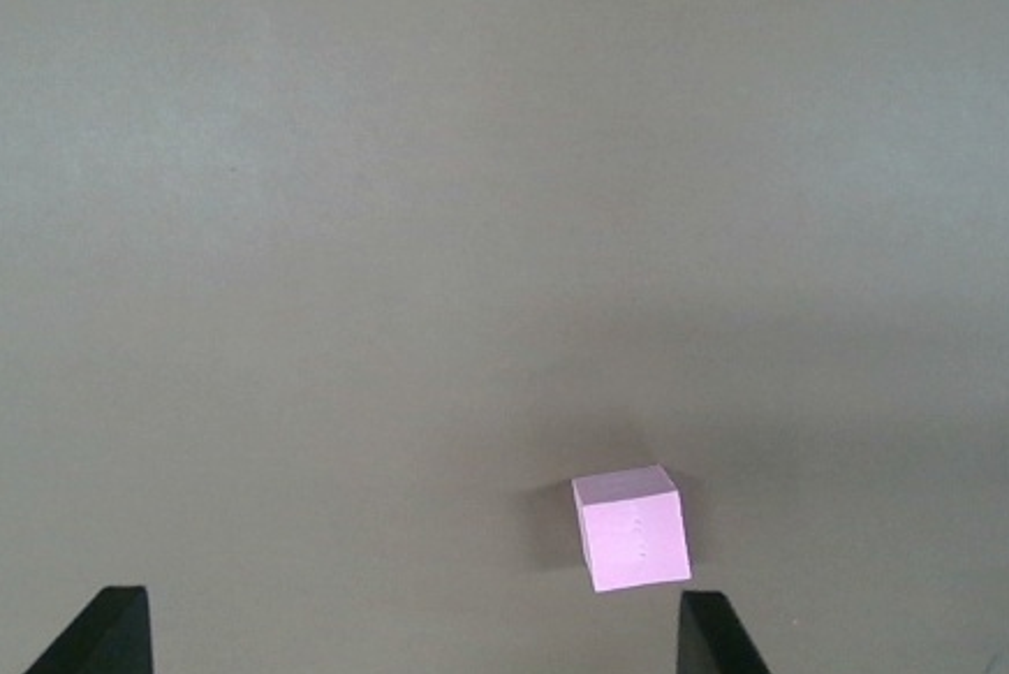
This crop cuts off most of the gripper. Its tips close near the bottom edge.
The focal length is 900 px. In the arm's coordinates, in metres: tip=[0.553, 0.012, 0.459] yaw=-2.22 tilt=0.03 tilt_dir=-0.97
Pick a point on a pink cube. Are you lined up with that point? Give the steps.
Pink cube: pixel (630, 515)
Where the gripper would land: (450, 356)
Gap right in the image ≈ 0.114 m
Gap up in the image ≈ -0.099 m
Image right, in the arm's axes = (cos(yaw), sin(yaw)) = (cos(-2.22), sin(-2.22)) = (-0.605, -0.797)
Image up, in the arm's axes = (-sin(yaw), cos(yaw)) = (0.797, -0.605)
Move = gap right · image right + gap up · image up = 0.114 · (-0.605, -0.797) + (-0.099) · (0.797, -0.605) = (-0.148, -0.031) m
Target = tip + move = (0.553, 0.012) + (-0.148, -0.031) = (0.405, -0.019) m
Distance to move = √((-0.148)² + (-0.031)²) = 0.151 m
Lined up (within 0.02 m)? 0.151 ≥ 0.02, so no
